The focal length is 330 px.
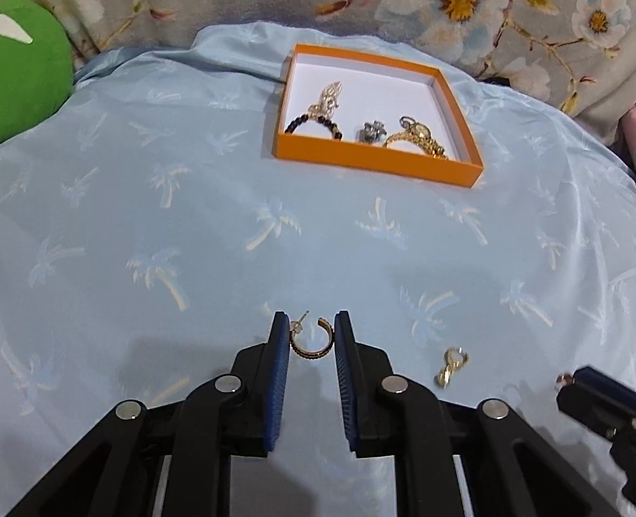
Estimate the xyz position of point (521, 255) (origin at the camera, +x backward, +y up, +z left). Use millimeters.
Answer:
(-258, -1, -183)

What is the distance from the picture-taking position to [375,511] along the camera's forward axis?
12.3 cm

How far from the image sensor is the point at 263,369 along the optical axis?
89mm

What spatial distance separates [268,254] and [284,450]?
0.409ft

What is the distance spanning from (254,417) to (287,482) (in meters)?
0.088

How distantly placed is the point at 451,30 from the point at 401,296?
18.09 inches

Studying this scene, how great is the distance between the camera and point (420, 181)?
30.5 centimetres

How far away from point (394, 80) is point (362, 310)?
353 mm

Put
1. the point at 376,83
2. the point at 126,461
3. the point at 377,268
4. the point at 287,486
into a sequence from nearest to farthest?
1. the point at 126,461
2. the point at 287,486
3. the point at 377,268
4. the point at 376,83

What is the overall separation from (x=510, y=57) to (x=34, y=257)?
0.720 metres

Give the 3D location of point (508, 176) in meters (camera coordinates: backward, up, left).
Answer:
(-0.337, 0.094, -0.227)

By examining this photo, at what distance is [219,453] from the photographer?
58mm

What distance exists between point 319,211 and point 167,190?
12.5 centimetres

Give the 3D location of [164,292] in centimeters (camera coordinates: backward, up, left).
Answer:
(-18.6, -2.2, 9.3)

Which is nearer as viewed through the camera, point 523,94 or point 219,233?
point 219,233

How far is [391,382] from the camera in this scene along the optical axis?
0.267 feet

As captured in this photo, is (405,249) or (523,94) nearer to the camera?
(405,249)

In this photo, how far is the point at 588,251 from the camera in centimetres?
27.8

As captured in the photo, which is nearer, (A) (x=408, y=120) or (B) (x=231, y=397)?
(B) (x=231, y=397)

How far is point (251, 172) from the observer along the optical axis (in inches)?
10.81

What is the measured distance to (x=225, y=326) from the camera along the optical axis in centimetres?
17.9

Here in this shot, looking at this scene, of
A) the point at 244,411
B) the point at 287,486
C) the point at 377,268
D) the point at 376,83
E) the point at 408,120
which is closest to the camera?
the point at 244,411

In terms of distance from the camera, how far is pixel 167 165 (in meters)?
0.261
